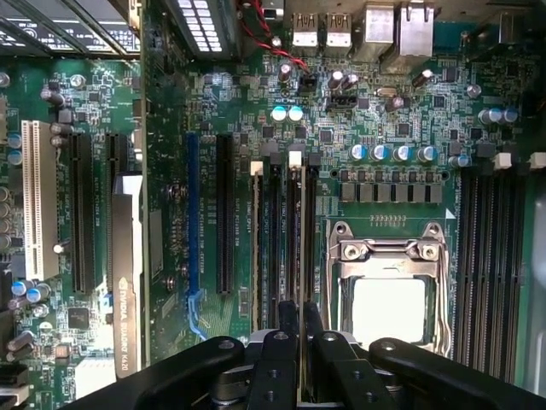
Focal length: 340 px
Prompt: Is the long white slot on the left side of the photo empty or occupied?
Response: The long white slot is empty.

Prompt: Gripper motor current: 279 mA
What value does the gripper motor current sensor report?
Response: 279 mA

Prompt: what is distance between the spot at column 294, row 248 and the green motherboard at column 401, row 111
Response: Estimated: 10.1 cm.

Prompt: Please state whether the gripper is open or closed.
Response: Closed, or very nearly so.

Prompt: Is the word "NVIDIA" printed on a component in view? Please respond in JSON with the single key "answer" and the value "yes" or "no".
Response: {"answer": "yes"}

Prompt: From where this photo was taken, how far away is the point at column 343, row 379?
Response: 8.1 cm or so.

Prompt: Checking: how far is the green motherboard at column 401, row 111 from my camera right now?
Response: 19.6 cm, roughly.

